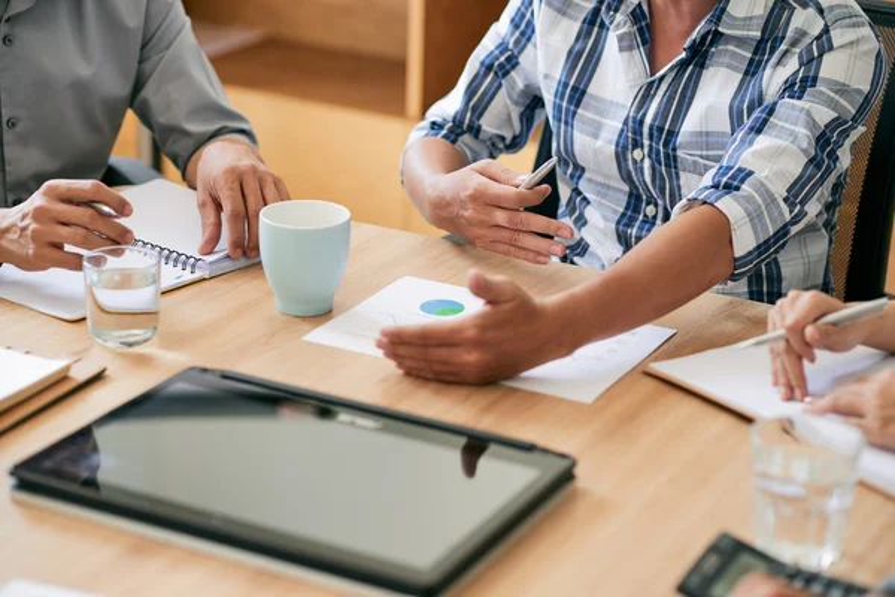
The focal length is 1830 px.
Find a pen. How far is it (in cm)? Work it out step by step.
Pixel: (825, 321)
Edges: (736, 347), (888, 303)
Apparent size = √((888 − 736)² + (347 − 303)²) = 158 px
Actual size ≈ 13.0 cm
Distance = focal length × actual size ÷ apparent size = 1830 × 13.0 ÷ 158 = 150.6 cm
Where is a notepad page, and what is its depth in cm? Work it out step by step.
Pixel: (176, 224)
Edges: (129, 188), (237, 269)
Apparent size = √((237 − 129)² + (269 − 188)²) = 135 px
Actual size ≈ 13.8 cm
Distance = focal length × actual size ÷ apparent size = 1830 × 13.8 ÷ 135 = 187.1 cm
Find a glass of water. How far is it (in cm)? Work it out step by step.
Pixel: (804, 487)
Edges: (800, 566), (807, 415)
Apparent size = √((807 − 800)² + (566 − 415)²) = 151 px
Actual size ≈ 10.7 cm
Distance = focal length × actual size ÷ apparent size = 1830 × 10.7 ÷ 151 = 129.7 cm
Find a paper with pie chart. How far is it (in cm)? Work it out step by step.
Pixel: (466, 303)
Edges: (305, 336), (636, 366)
Apparent size = √((636 − 305)² + (366 − 336)²) = 332 px
Actual size ≈ 29.4 cm
Distance = focal length × actual size ÷ apparent size = 1830 × 29.4 ÷ 332 = 162.1 cm
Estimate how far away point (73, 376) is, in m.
1.509
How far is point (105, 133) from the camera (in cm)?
217.9
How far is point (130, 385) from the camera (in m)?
1.506
